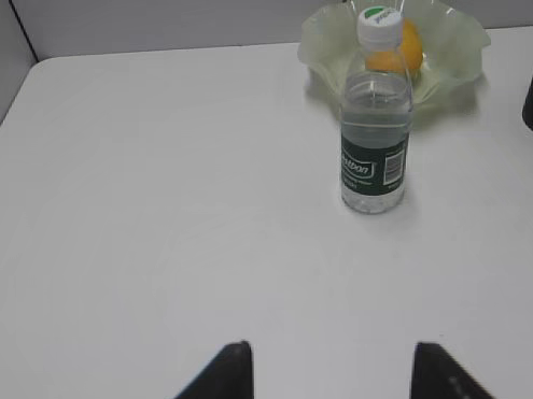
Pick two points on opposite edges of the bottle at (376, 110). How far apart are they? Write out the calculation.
Actual span ≈ 5.5 cm
Edges: (340, 110), (411, 110)
Span in the image = 411 - 340 = 71 px
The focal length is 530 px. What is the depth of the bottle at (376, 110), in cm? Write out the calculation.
Distance = focal length × actual span / span in the image = 530 × 5.5 / 71 = 41.1 cm
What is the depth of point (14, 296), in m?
0.430
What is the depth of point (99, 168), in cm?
53.4
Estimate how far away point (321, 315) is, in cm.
41.1
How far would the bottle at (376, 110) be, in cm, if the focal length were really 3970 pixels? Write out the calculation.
Distance = focal length × actual span / span in the image = 3970 × 5.5 / 71 = 307.5 cm
